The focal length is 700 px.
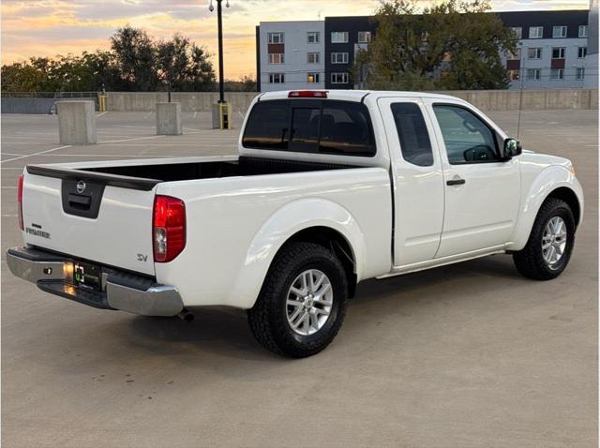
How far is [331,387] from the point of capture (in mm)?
4391

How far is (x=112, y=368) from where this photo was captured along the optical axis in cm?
477

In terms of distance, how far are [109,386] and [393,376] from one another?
71.7 inches

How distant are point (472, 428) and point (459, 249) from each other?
2.44 metres

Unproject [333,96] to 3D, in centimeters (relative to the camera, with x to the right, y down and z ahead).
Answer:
(27, -105, 575)

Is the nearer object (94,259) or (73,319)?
(94,259)

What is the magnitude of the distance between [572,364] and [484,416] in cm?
112

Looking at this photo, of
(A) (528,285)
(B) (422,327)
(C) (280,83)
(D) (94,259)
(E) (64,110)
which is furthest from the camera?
(C) (280,83)

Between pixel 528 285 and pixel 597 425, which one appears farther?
pixel 528 285

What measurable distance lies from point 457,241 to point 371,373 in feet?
5.91

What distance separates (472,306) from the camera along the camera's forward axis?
608 centimetres

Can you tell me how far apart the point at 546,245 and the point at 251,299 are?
3637 mm

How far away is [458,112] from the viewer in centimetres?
613

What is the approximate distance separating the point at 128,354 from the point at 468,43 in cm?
5901

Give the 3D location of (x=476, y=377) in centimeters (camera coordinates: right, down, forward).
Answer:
(114, 99, 451)

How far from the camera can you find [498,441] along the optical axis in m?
3.68

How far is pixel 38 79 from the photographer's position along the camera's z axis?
76.3m

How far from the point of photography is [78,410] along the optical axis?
4109 millimetres

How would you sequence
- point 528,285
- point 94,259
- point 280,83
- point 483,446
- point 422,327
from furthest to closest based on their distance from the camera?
point 280,83
point 528,285
point 422,327
point 94,259
point 483,446

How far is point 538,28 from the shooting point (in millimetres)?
76875

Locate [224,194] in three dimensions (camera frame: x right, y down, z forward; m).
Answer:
(-0.46, -0.18, 4.27)

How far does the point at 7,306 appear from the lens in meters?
6.13

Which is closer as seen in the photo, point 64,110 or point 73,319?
point 73,319
